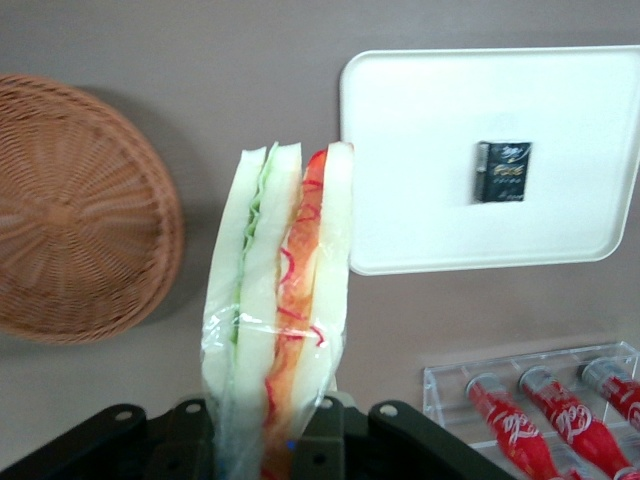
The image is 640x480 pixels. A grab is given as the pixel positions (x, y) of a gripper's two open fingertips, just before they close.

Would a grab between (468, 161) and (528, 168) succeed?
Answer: Yes

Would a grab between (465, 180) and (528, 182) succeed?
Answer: Yes

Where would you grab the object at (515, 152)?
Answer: [[482, 205], [512, 135]]

